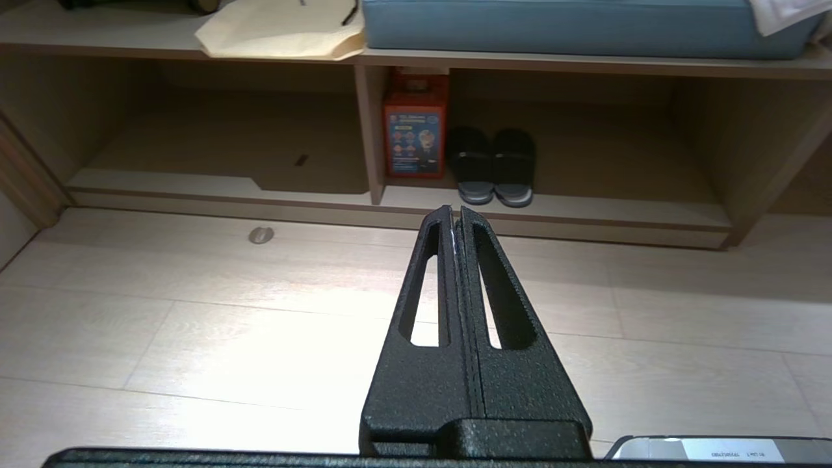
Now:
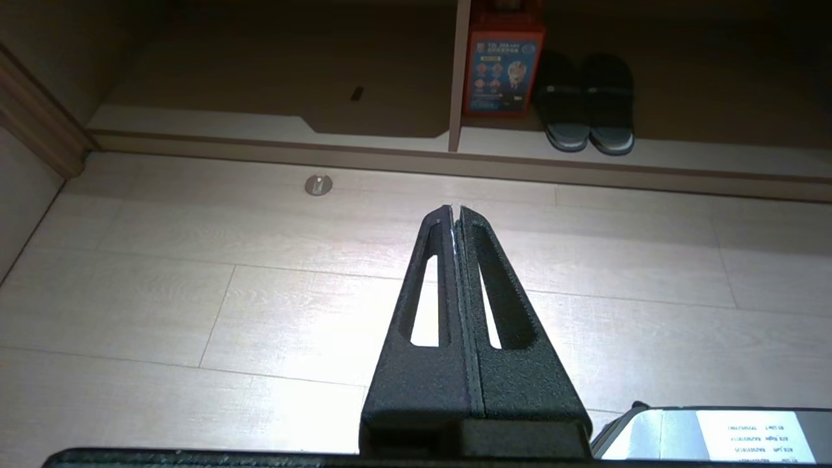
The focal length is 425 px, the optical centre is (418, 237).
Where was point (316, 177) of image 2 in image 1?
[260, 228]
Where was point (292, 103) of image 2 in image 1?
[245, 168]
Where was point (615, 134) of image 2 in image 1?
[515, 189]
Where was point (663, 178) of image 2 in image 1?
[560, 227]
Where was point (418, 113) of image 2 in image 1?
[351, 175]
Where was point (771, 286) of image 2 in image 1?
[657, 319]
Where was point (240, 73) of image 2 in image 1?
[206, 144]
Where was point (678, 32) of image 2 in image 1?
[579, 114]
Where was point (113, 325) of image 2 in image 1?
[52, 352]
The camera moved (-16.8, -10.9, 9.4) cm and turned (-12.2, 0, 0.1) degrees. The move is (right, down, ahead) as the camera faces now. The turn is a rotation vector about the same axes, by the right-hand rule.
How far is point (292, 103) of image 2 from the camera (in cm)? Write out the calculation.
Same point in image 1: (245, 168)
Lens distortion: small
Corrected for the turn = (245, 168) rotated by (12.2, 0, -0.1) degrees = (234, 71)
Parallax in x = 234 - 292 = -58 px
Pixels from centre = 234 - 418 = -184 px
Depth = (focal length * move right - pixels from centre * move ahead) / parallax = (425 * (-16.8) - (-184) * 9.4) / (-58) = (-7140 - (-1729.6)) / (-58) = -5410.4 / (-58) = 93.3 cm
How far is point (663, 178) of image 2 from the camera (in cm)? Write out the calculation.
Same point in image 1: (560, 227)
Lens distortion: small
Corrected for the turn = (560, 227) rotated by (12.2, 0, -0.1) degrees = (564, 134)
Parallax in x = 564 - 663 = -99 px
Pixels from centre = 564 - 418 = 146 px
Depth = (focal length * move right - pixels from centre * move ahead) / parallax = (425 * (-16.8) - 146 * 9.4) / (-99) = (-7140 - 1372.4) / (-99) = -8512.4 / (-99) = 86.0 cm
